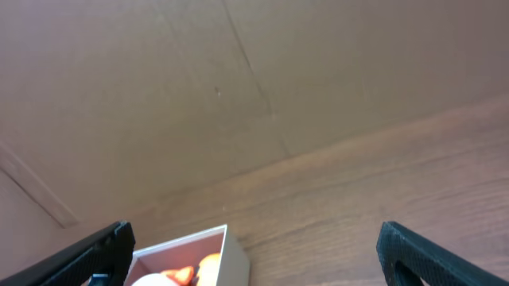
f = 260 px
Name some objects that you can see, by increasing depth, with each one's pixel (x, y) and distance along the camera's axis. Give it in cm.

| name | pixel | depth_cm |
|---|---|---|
| yellow object | [207, 272] | 37.6 |
| white box | [189, 250] | 44.5 |

